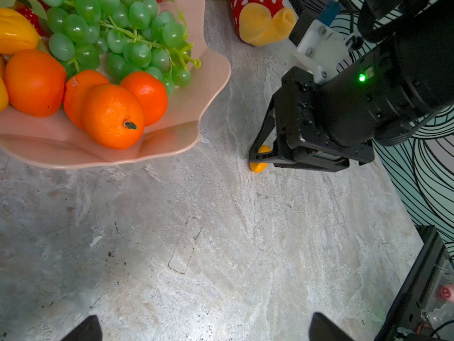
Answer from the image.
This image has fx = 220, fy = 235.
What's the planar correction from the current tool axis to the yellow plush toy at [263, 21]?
Move the gripper 3.2 in right and 6.1 in up.

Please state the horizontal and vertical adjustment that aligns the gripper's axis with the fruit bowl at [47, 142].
To center the fruit bowl at [47, 142] on the tool axis, the gripper moves 4.3 in left and 2.1 in up.

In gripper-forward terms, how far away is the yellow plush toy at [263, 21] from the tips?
11.5 in ahead.

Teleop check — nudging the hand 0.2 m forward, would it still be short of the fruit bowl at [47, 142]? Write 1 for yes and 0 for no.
0

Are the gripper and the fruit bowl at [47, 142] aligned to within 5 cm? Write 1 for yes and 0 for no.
0

